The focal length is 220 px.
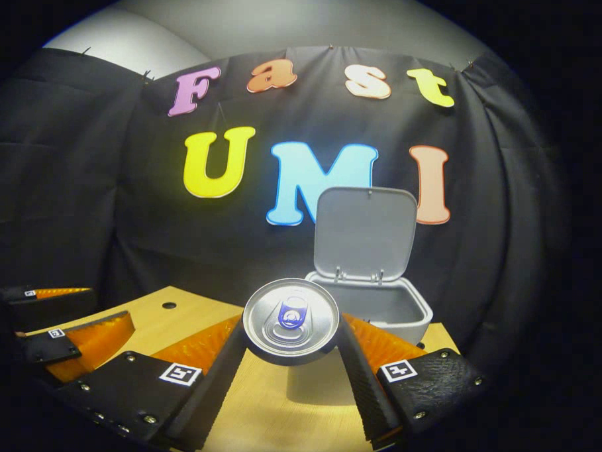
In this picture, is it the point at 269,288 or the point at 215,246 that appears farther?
the point at 215,246

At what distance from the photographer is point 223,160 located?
668 millimetres

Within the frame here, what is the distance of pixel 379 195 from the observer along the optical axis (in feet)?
1.170

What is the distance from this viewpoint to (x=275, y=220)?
2.142 feet

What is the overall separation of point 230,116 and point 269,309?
0.790m

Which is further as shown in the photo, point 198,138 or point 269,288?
point 198,138

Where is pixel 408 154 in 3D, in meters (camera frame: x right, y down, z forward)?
(0.367, -0.273, 0.614)

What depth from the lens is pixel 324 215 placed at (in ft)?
1.253

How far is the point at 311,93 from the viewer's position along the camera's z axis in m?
0.642

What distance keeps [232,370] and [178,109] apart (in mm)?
1003

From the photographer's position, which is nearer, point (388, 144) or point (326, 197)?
point (326, 197)

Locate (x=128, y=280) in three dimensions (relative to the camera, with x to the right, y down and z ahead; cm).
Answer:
(-81.9, 29.4, 72.7)

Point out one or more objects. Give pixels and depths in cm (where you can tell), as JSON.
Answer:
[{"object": "garbage bin", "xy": [396, 311]}, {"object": "pop can", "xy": [291, 318], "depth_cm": 12.0}]

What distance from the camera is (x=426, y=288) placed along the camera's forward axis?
0.634 meters

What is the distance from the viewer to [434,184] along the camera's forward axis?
612mm

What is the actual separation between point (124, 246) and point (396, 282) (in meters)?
1.056

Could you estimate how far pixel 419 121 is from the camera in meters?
0.602

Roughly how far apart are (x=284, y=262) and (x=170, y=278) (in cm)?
49.0
